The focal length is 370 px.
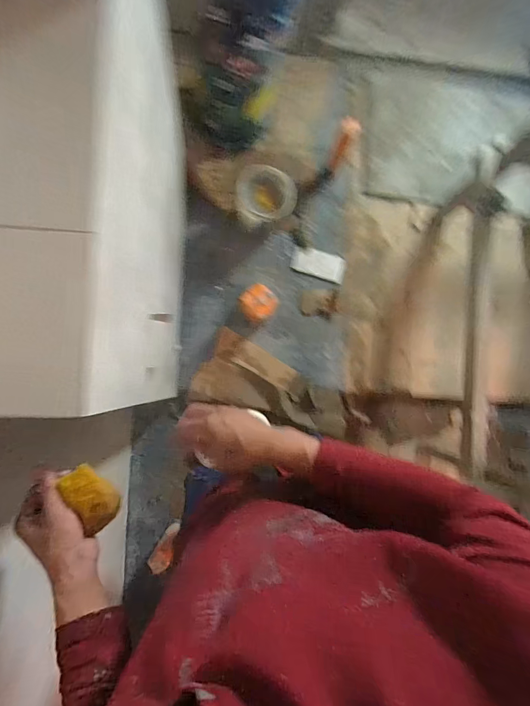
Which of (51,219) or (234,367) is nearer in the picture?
(51,219)

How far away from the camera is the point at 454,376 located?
1411 mm

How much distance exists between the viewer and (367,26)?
180.5 cm

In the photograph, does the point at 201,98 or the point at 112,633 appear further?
the point at 201,98

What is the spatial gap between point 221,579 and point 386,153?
6.051 feet

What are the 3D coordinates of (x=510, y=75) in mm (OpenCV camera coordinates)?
(1038, -1172, 1550)

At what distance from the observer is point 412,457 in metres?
1.42

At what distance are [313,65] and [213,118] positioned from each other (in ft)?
2.31

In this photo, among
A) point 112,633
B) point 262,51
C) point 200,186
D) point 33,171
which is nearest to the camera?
point 112,633

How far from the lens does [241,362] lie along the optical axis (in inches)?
52.97

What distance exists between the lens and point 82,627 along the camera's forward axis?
39.2 cm

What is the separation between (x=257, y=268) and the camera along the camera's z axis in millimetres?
1441

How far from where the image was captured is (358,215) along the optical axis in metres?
1.45

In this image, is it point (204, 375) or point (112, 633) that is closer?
point (112, 633)

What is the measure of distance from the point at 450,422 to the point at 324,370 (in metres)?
0.54

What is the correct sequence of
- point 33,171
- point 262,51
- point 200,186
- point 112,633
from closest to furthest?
point 112,633 < point 33,171 < point 262,51 < point 200,186

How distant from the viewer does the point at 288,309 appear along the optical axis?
1.42 m

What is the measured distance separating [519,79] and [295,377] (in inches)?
62.16

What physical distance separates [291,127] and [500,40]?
1.01m

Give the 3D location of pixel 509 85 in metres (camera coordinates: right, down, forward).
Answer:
(1.039, -1.136, 1.557)

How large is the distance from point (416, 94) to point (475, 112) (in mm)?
274

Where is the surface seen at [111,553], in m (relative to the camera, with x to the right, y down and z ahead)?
(-0.449, 0.587, 1.073)

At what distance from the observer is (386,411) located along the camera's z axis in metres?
1.46
